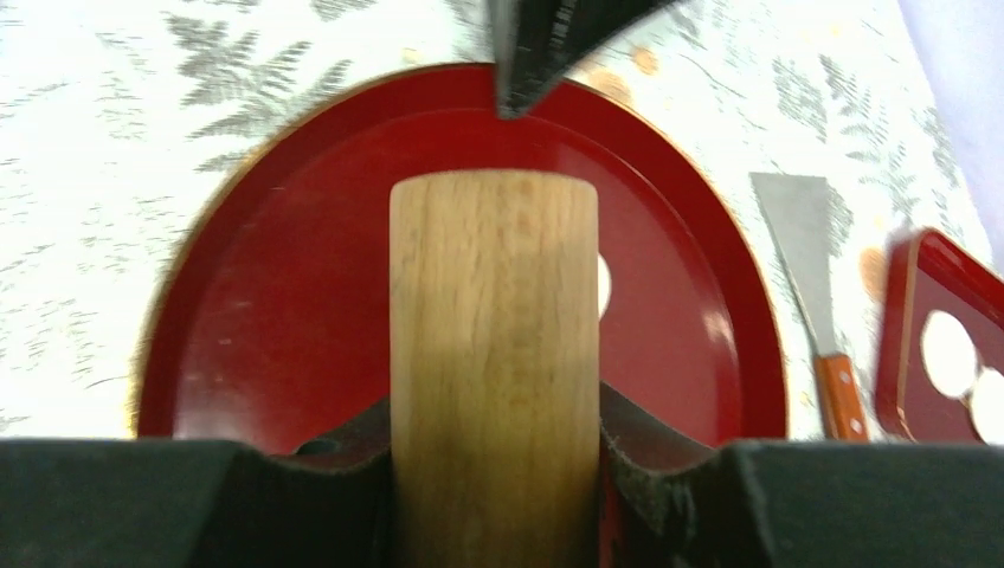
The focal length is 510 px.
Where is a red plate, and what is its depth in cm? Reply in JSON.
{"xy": [266, 367], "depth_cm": 19.6}
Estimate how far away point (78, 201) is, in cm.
18.0
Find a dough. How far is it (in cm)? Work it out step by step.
Pixel: (946, 343)
Endpoints: (949, 315), (949, 398)
Size in the image = 398 - 315 = 83 px
Actual size: about 6.5 cm
Depth = focal length * actual size / size in the image = 510 * 6.5 / 83 = 39.9 cm
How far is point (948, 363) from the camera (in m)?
0.394
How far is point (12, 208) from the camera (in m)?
0.172
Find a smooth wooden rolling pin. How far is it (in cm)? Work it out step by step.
Pixel: (493, 227)
Endpoints: (390, 370), (596, 368)
Size in the image = sqrt((596 - 390)^2 + (370 - 368)^2) = 206 px
Actual size: about 3.4 cm
Depth = focal length * actual size / size in the image = 510 * 3.4 / 206 = 8.4 cm
